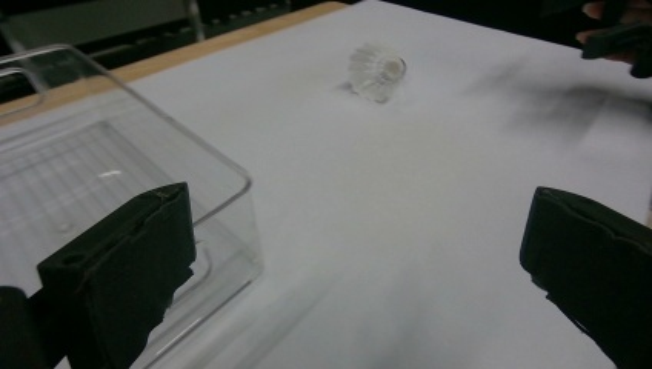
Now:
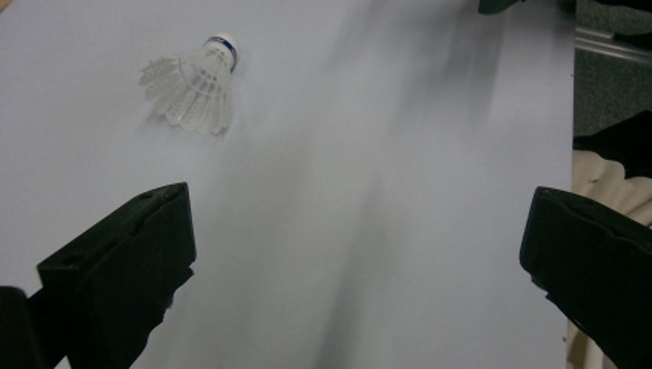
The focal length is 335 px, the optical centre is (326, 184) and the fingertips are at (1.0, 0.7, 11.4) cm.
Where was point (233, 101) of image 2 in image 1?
[395, 92]
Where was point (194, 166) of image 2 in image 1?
[353, 118]
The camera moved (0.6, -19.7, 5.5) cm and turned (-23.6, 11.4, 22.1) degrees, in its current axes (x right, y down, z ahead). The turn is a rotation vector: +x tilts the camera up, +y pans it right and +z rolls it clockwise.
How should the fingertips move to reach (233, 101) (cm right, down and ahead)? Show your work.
In image 1: (395, 92)
Lens distortion: small
Without the rotation = (395, 92) rotated by (23.6, -11.4, -22.1) degrees = (257, -93)
Parallax in y = -93 - 101 = -194 px
Pixels from centre = -93 - 184 = -277 px
Depth = (focal length * move down - pixels from centre * move ahead) / parallax = (335 * (-19.7) - (-277) * 5.5) / (-194) = (-6599.5 - (-1523.5)) / (-194) = -5076 / (-194) = 26.2 cm
Right of the camera = (x - centre x) * depth / focal length = (233 - 326) * 26.2 / 335 = -7.3 cm
Down from the camera = (y - centre y) * depth / focal length = (101 - 184) * 26.2 / 335 = -6.5 cm
Offset = (right, down, depth) - fingertips = (-7.3, -6.5, 26.2) - (1.0, 0.7, 11.4) = (-8.3, -7.2, 14.8) cm
Would closing now pinch that exact spot? no
